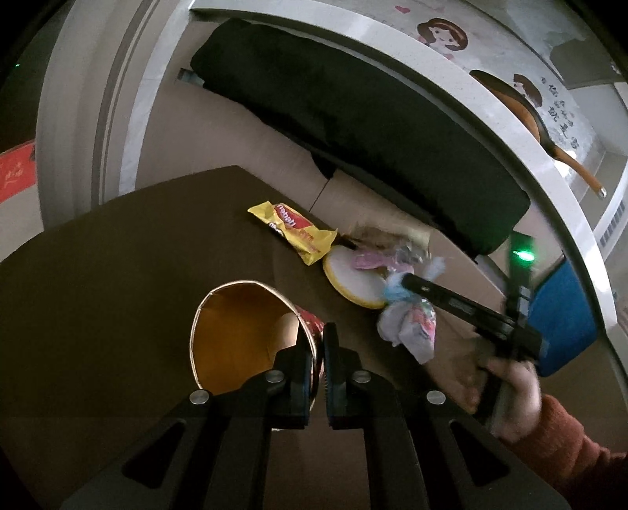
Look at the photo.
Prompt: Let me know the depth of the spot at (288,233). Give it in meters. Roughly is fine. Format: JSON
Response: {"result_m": 0.29}

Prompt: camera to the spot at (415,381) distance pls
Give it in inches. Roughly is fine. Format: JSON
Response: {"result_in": 9}

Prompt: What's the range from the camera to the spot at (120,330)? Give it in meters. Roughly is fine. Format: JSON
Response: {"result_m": 0.12}

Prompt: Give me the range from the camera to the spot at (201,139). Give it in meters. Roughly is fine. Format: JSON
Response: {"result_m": 0.41}

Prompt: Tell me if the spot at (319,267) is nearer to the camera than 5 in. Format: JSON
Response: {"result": false}

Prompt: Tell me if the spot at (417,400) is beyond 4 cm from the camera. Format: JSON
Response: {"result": true}

